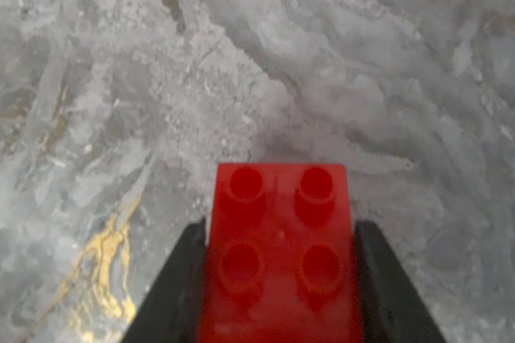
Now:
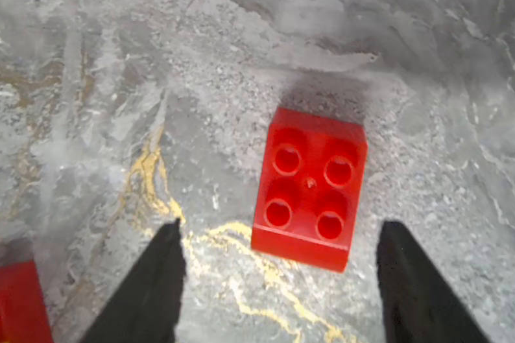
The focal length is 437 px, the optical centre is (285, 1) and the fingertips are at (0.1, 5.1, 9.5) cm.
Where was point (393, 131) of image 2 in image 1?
[420, 262]
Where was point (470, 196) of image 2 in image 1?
out of view
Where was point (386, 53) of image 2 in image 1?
[425, 163]
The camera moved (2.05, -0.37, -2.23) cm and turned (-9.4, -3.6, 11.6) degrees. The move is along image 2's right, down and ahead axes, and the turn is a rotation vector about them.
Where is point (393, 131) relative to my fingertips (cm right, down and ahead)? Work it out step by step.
In image 1: (420, 262)
Lens distortion: small
Without the rotation = (420, 262) rotated by (9.4, 3.6, -11.6) degrees = (480, 146)
Shift in x = 480 − 393 = 87 px
Pixels from centre = 480 − 285 = 195 px
Depth = (focal length × move right − pixels from centre × move ahead) / shift = (437 × 2.05 − 195 × (-2.23)) / 87 = (895.85 − (-434.85)) / 87 = 1330.7 / 87 = 15.3 cm
Right of the camera ≈ 3.8 cm
Down from the camera ≈ 4.3 cm
Offset = (right, down, depth) − fingertips = (3.8, 4.3, 15.3) − (0.1, 5.1, 9.5) = (3.7, -0.8, 5.8) cm
Would closing now pinch that exact spot? no
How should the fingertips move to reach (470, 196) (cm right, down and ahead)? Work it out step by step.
In image 1: out of view, so can't triangulate
Depth ≈ 15.3 cm
Right of the camera ≈ 6.5 cm
Down from the camera ≈ 6.4 cm
Offset = (right, down, depth) − fingertips = (6.5, 6.4, 15.3) − (0.1, 5.1, 9.5) = (6.4, 1.3, 5.8) cm
Would closing now pinch that exact spot? no
